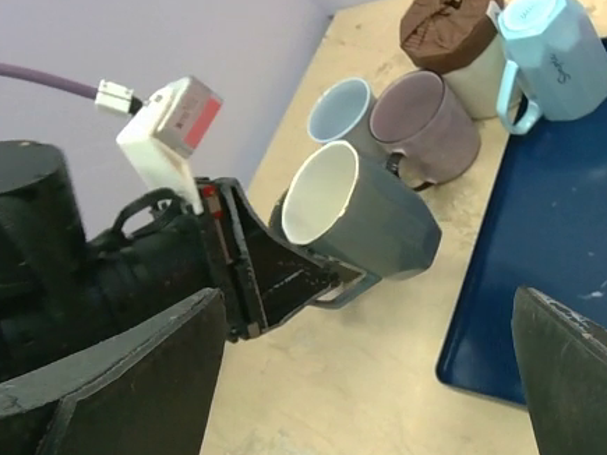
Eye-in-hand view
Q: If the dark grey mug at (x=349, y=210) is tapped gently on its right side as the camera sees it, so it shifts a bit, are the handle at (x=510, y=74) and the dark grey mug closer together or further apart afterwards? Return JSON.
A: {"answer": "further apart"}
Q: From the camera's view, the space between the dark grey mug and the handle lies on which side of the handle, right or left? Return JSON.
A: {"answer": "left"}
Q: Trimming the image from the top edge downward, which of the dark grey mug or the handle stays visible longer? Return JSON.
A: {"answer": "the dark grey mug"}
